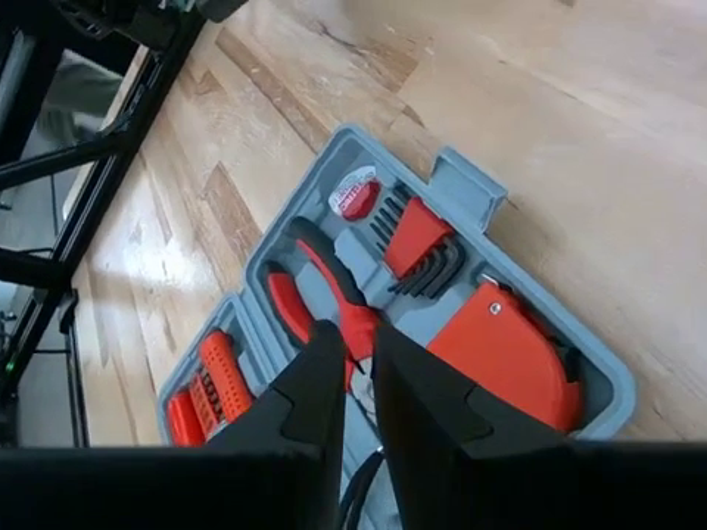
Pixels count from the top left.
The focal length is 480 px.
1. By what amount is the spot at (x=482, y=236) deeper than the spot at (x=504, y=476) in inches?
Approx. 6.0 inches.
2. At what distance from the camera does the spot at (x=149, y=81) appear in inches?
Approx. 21.5 inches.
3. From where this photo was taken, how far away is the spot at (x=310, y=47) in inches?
Approx. 14.4 inches.
